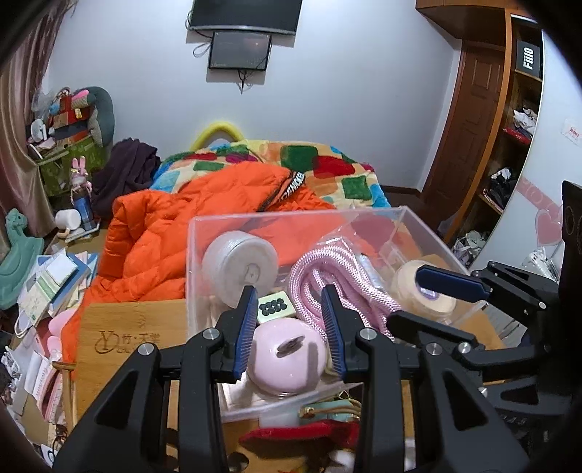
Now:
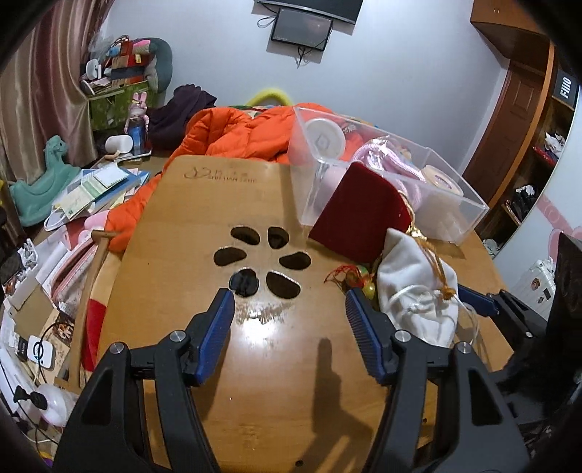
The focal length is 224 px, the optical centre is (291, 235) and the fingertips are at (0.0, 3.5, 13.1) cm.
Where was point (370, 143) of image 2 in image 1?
[317, 248]
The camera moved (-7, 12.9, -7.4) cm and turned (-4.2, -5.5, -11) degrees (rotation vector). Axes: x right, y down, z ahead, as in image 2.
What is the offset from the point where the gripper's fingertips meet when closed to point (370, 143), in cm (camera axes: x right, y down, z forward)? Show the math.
In image 1: (317, 248)
Lens distortion: too large to triangulate
Depth by eye ≈ 27.9 cm
Right of the camera ≈ 10.9 cm
Down from the camera ≈ -12.7 cm
From the fingertips = (right, down, depth) − fingertips = (10.9, -12.7, 27.9) − (0.0, 3.5, 13.1) = (10.9, -16.2, 14.8) cm
Between the fingers? no
